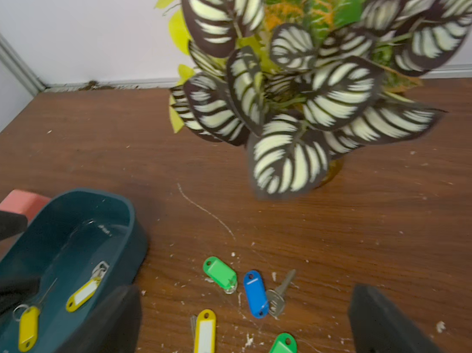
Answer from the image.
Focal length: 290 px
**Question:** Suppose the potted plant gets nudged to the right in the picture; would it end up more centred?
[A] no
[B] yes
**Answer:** A

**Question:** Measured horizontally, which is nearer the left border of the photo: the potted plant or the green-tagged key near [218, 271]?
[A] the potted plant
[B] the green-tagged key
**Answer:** B

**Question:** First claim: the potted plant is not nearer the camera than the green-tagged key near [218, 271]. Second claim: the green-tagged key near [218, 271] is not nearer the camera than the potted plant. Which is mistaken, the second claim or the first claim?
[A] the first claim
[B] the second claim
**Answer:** A

